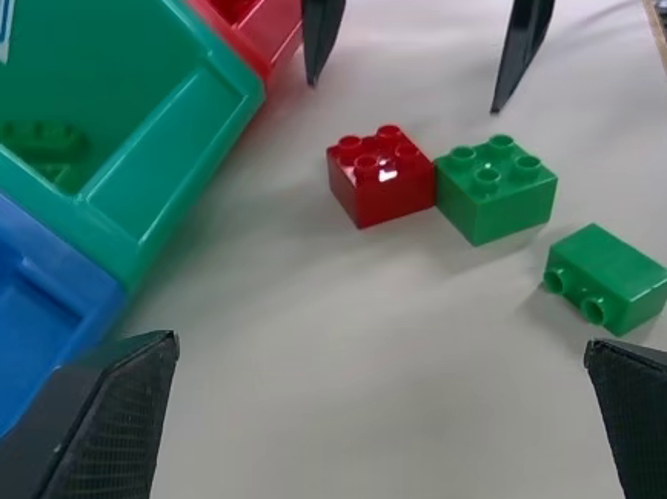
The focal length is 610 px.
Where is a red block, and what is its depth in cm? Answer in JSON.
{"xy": [380, 177], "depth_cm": 22.5}
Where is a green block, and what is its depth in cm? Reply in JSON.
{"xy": [615, 284], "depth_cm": 18.0}
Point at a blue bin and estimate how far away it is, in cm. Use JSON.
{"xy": [25, 301], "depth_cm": 15.3}
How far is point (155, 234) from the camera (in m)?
0.190
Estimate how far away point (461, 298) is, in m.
0.202
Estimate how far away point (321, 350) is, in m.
0.192
